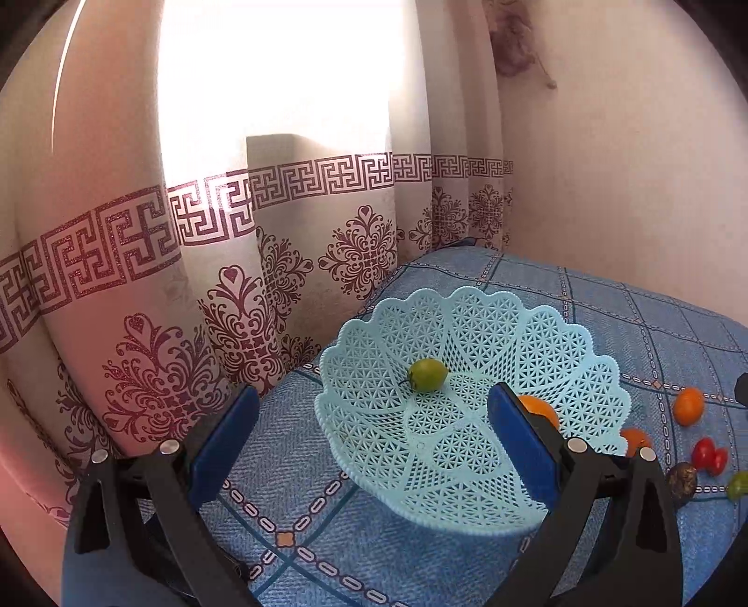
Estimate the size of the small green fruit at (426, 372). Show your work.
Actual size ~ 3.0 cm
Opposite edges: (417, 392), (434, 358)
Size in the image = sqrt((434 - 417)**2 + (392 - 358)**2) = 38 px
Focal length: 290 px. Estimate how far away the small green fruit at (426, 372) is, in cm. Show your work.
Distance from the camera = focal length * actual size / size in the image = 290 * 3.0 / 38 = 22.9 cm
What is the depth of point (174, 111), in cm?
13.9
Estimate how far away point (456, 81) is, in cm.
44.1
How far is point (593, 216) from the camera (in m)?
0.790
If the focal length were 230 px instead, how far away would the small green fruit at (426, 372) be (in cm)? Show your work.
Distance from the camera = focal length * actual size / size in the image = 230 * 3.0 / 38 = 18.2 cm
